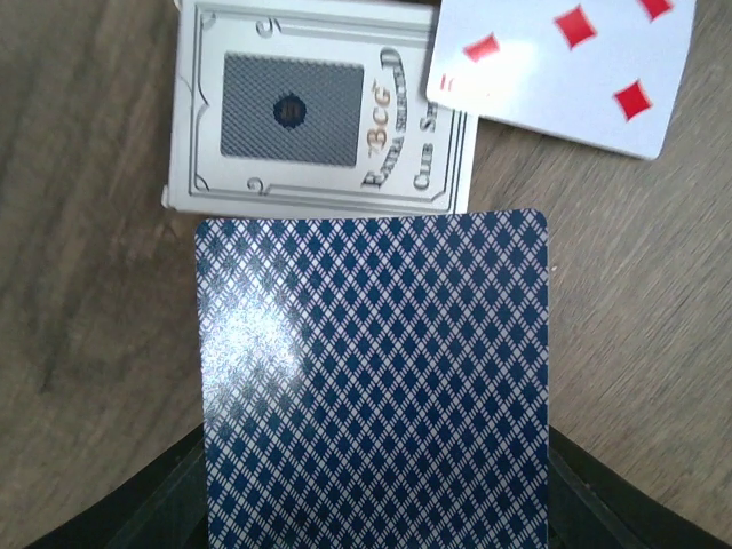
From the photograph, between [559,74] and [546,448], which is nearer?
[546,448]

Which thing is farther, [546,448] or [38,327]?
[38,327]

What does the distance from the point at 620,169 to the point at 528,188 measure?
0.105 feet

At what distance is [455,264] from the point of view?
70 mm

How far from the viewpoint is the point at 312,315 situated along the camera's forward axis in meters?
0.07

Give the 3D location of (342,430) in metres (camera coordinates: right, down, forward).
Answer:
(-0.004, 0.024, 0.071)

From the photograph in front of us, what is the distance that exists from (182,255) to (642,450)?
0.18 m

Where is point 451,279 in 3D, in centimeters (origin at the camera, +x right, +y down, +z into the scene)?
(1.3, 0.0, 7.0)

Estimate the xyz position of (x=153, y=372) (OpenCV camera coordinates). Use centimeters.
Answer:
(-7.9, 3.4, 16.1)

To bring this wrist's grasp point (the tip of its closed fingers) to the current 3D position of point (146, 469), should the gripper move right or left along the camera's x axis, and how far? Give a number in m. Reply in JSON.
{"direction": "left", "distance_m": 0.034}

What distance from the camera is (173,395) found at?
0.16 metres

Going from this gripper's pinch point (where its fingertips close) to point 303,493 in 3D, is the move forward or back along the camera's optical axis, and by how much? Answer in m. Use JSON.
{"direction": "back", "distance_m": 0.024}

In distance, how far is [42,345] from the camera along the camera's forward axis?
160 mm

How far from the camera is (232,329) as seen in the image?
70mm

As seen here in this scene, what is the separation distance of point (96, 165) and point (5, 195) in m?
0.03

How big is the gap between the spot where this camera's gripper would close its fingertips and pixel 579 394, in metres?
0.10

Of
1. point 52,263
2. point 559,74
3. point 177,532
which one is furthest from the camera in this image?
point 52,263

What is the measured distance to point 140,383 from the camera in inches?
6.37

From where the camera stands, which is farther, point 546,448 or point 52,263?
point 52,263

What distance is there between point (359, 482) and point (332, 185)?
0.09 metres

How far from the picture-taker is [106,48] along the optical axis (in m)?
0.14

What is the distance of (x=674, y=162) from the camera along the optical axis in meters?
0.15

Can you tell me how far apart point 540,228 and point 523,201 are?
90 mm

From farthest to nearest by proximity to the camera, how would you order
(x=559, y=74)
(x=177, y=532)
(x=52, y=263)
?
(x=52, y=263) → (x=559, y=74) → (x=177, y=532)

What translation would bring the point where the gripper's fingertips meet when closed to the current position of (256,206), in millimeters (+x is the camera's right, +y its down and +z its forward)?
(-35, -56, 39)

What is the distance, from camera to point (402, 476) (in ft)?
0.21
